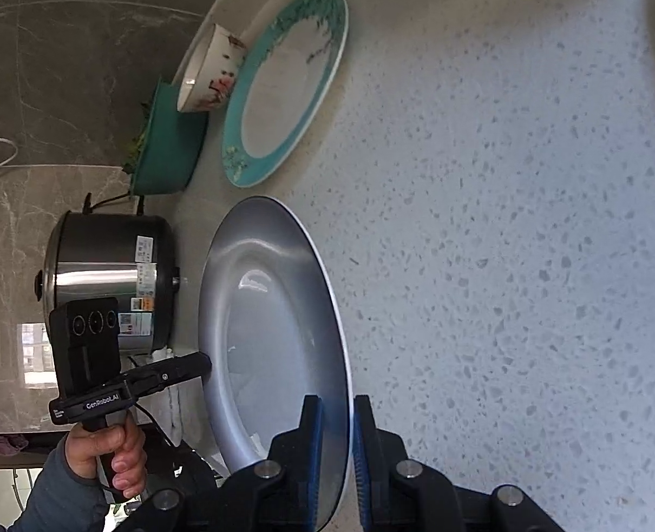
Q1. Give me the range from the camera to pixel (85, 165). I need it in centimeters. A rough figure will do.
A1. ~61 centimeters.

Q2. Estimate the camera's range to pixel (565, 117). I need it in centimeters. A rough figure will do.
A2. ~9 centimeters.

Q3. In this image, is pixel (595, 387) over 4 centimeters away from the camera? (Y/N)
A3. Y.

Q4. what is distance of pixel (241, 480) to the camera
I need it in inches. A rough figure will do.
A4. ~3 inches.

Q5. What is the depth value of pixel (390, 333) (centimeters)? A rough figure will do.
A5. ~14 centimeters.

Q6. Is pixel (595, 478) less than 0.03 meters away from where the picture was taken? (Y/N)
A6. N.

